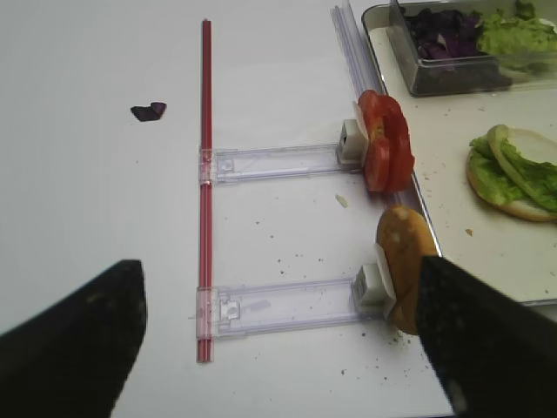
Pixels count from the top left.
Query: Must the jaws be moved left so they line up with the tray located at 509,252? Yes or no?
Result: no
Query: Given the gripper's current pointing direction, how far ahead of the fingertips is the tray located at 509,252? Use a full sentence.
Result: The tray located at 509,252 lies ahead of the gripper tips, along the gripper axis, by 203 millimeters.
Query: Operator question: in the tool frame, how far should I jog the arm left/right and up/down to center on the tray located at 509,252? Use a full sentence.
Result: It's 188 millimeters to the right and 105 millimeters down in the gripper's frame.
